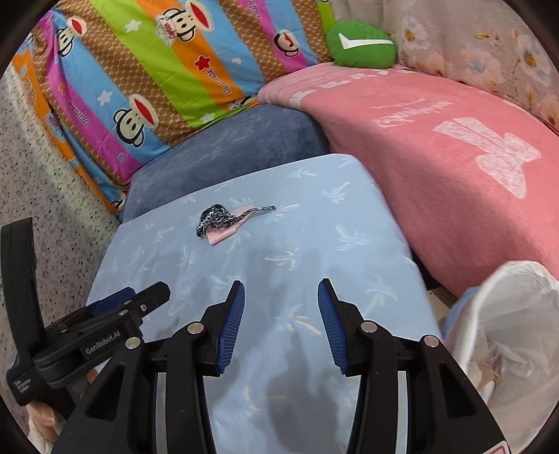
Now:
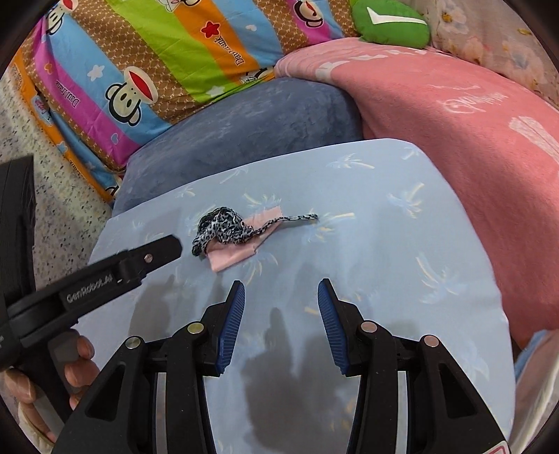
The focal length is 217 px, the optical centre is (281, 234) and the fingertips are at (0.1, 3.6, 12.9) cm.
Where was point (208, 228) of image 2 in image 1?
[207, 216]
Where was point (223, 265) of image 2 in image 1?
[216, 240]
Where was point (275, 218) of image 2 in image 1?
[249, 209]
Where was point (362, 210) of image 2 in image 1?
[304, 202]
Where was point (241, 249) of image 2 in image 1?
[228, 229]
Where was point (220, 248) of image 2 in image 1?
[215, 230]
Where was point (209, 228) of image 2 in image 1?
[207, 216]
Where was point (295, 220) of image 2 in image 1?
[261, 210]
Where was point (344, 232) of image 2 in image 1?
[291, 216]
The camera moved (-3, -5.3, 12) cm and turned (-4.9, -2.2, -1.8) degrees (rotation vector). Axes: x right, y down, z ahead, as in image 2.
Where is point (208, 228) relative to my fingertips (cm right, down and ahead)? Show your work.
Match in image 1: (207, 216)
Lens distortion: small
Corrected for the turn = (207, 216) rotated by (4.9, 2.2, 1.8) degrees = (216, 195)
Disparity in y = 195 - 228 = -33 px
Pixels from centre = 195 - 234 = -39 px
Depth = (focal length * move down - pixels from centre * move ahead) / disparity = (217 * (-5.3) - (-39) * 12) / (-33) = (-1150.1 - (-468)) / (-33) = -682.1 / (-33) = 20.7 cm
Right of the camera ≈ -7.2 cm
Down from the camera ≈ -0.6 cm
Offset = (right, down, depth) - fingertips = (-7.2, -0.6, 20.7) - (0.1, 3.6, 12.9) = (-7.3, -4.2, 7.8) cm
Between the fingers? no
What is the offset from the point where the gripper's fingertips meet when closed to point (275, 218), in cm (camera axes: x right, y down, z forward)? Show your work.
Match in image 1: (249, 209)
Lens distortion: small
Corrected for the turn = (249, 209) rotated by (4.9, 2.2, 1.8) degrees = (258, 189)
Disparity in y = 189 - 218 = -29 px
Pixels from centre = 189 - 234 = -45 px
Depth = (focal length * move down - pixels from centre * move ahead) / disparity = (217 * (-5.3) - (-45) * 12) / (-29) = (-1150.1 - (-540)) / (-29) = -610.1 / (-29) = 21.0 cm
Right of the camera = (x - centre x) * depth / focal length = (275 - 281) * 21.0 / 217 = -0.6 cm
Down from the camera = (y - centre y) * depth / focal length = (218 - 234) * 21.0 / 217 = -1.5 cm
Offset = (right, down, depth) - fingertips = (-0.6, -1.5, 21.0) - (0.1, 3.6, 12.9) = (-0.7, -5.1, 8.1) cm
Between the fingers? no
